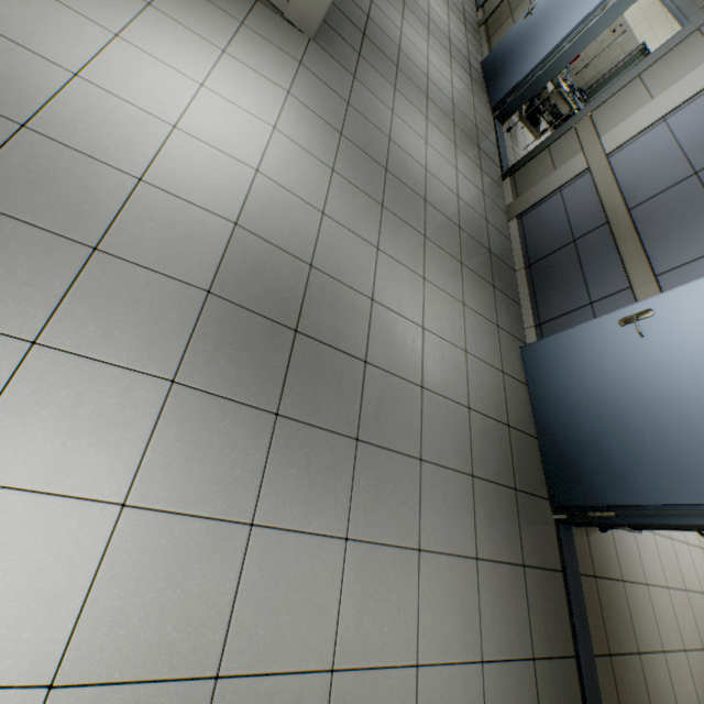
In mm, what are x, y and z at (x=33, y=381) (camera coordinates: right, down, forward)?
(-1181, 108, 1306)

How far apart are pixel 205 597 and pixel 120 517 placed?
44 cm

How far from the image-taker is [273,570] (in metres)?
1.51

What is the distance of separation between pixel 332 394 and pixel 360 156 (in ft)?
7.21

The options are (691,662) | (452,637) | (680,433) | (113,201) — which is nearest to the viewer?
(113,201)

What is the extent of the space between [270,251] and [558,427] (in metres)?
2.67

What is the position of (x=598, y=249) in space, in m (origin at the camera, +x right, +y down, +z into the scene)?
(2.39, -0.99, 3.40)

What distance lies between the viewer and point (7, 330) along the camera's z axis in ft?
4.35

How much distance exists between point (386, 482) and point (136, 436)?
1.28 meters

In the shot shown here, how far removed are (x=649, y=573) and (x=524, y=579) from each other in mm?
2154

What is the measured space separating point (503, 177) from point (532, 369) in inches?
124

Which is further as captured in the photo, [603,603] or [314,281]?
[603,603]

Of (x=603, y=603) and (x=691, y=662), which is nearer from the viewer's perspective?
(x=603, y=603)

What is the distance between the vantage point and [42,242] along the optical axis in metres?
1.50

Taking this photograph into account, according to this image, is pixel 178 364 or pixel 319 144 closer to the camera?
pixel 178 364

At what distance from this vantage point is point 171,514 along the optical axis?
4.48 ft

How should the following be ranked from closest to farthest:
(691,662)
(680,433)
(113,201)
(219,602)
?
(219,602)
(113,201)
(680,433)
(691,662)

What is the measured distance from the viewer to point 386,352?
2383 millimetres

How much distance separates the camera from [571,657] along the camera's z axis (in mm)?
2398

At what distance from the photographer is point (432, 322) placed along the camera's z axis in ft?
9.23

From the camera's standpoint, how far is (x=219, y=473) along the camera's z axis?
1516 mm

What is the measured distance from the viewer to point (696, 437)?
2.23 m

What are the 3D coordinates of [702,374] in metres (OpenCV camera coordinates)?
(2.29, 0.15, 2.30)
